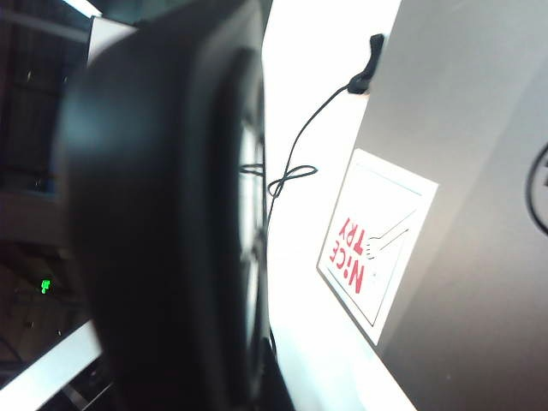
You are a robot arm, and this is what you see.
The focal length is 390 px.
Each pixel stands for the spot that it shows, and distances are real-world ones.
The point at (76, 351) and the point at (43, 288) sit about 478.7 centimeters from each other.
By my estimate, the point at (419, 286) is 18.5 centimeters from the camera.
Of the point at (417, 333) and the point at (481, 284), the shallower in depth is the point at (481, 284).
The segment joining the point at (38, 157) and the point at (65, 68) has a length of 92.8 centimeters.
Taking depth into account, the point at (481, 284) and the point at (417, 333) are 4.4 centimeters apart.
The distance between the camera and the point at (76, 351) comes out to 18.0 centimeters.
By my estimate, the point at (65, 68) is 390.6 centimeters from the camera.
